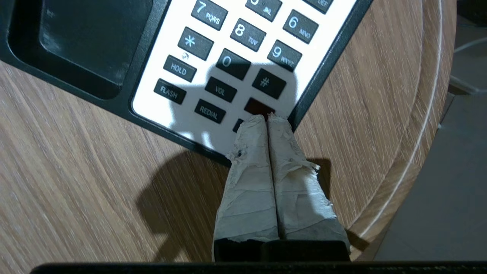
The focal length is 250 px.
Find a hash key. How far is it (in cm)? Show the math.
Position in the image: (268, 83)
Edge pixels: (256, 76), (282, 91)
Span in pixels = sqrt((282 - 256)**2 + (91 - 76)**2) = 30 px
True span ~ 1.4 cm
Depth = focal length * true span / span in pixels = 250 * 1.4 / 30 = 11.7 cm
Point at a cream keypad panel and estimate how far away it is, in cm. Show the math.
Position in the image: (243, 64)
Edge pixels: (163, 19), (307, 85)
Span in pixels = sqrt((307 - 163)**2 + (85 - 19)**2) = 158 px
True span ~ 7.3 cm
Depth = focal length * true span / span in pixels = 250 * 7.3 / 158 = 11.6 cm
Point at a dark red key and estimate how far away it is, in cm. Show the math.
Position in the image: (259, 107)
Edge pixels: (247, 103), (267, 113)
Span in pixels = sqrt((267 - 247)**2 + (113 - 103)**2) = 22 px
True span ~ 1.1 cm
Depth = focal length * true span / span in pixels = 250 * 1.1 / 22 = 12.5 cm
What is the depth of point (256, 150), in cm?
9.5
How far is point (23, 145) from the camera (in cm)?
15.0
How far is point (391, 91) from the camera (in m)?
0.169
